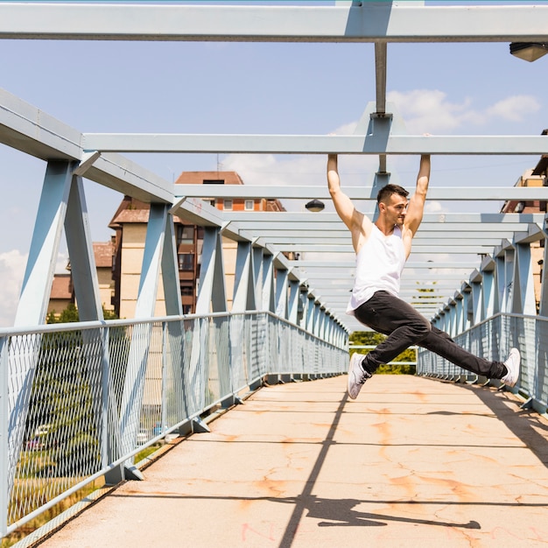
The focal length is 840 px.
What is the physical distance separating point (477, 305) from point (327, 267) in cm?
411

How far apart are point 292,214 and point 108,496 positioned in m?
9.17

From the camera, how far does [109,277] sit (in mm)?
73438

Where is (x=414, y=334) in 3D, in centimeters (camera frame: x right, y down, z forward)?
(80, 35, 480)

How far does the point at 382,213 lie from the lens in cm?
512

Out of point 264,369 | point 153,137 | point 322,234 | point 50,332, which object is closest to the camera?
point 50,332

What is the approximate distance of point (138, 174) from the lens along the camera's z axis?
827 cm

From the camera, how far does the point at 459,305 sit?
97.6 ft

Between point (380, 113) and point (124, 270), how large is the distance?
54.0m

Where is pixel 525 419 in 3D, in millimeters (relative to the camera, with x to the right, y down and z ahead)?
(2672, 1548, 8953)

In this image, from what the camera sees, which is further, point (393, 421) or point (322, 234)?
point (322, 234)

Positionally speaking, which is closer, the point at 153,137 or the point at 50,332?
the point at 50,332

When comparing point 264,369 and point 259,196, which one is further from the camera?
point 264,369

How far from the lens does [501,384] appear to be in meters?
13.2

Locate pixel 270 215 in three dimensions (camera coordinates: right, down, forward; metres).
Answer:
(-0.05, -0.96, 13.88)

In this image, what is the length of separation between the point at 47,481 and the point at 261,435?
12.1 ft

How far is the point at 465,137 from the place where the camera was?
7426 mm

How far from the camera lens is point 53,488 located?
14.8 ft

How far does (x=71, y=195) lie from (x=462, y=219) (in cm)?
797

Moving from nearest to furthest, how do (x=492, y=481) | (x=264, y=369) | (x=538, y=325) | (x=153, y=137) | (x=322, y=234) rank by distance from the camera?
(x=492, y=481) → (x=153, y=137) → (x=538, y=325) → (x=264, y=369) → (x=322, y=234)

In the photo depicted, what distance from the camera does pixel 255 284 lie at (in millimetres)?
15789

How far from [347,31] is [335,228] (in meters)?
10.8

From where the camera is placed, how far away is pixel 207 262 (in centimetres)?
1219
